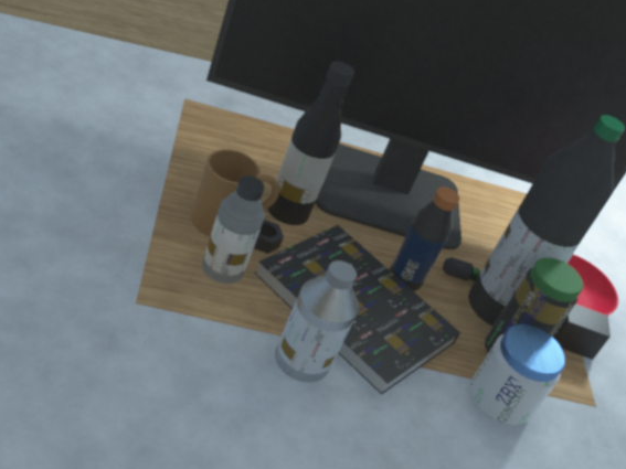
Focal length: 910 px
**Question:** Depth to the bottle near column 425, row 238, please. (in cm)
**Answer:** 113.5 cm

**Question:** How far off is the mug near column 221, row 188 from whoever took this picture (cm)?
**Answer:** 110.3 cm

**Question:** Of the jar near column 540, row 299 and the surface at column 244, row 84, which is a longer way from the camera?
**Answer:** the surface at column 244, row 84

**Question:** Find the depth of the surface at column 420, row 21. (in cm)
**Answer:** 115.2 cm

